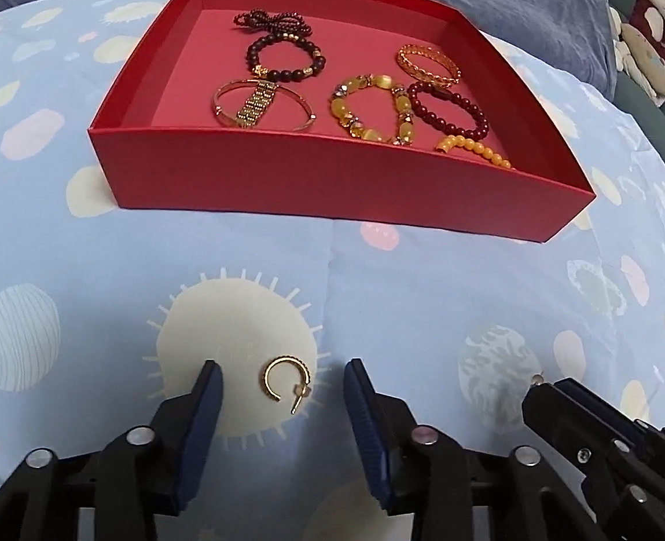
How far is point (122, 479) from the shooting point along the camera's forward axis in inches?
2.16

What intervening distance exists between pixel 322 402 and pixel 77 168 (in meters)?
0.16

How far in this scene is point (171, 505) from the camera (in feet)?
0.19

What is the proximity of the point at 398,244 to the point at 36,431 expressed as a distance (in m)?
0.17

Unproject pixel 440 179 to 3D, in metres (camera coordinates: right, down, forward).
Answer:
(0.046, -0.037, 0.141)

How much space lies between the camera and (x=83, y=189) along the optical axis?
0.453 feet

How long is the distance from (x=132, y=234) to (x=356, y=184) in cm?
9.7

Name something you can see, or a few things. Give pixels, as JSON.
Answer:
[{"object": "yellow bead bracelet", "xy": [475, 149]}]

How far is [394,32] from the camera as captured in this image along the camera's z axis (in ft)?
0.94

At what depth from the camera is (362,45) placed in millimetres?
258

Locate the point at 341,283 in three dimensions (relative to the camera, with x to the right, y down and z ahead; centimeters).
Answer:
(0.4, 0.5, 14.9)

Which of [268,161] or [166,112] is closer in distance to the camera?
[268,161]

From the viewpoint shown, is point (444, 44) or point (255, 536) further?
point (444, 44)

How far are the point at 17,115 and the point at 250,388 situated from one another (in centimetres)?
23.2

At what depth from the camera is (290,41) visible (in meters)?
0.24

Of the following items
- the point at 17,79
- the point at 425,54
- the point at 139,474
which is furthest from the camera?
the point at 425,54

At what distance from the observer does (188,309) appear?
12.7cm

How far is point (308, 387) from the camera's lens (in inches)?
4.93
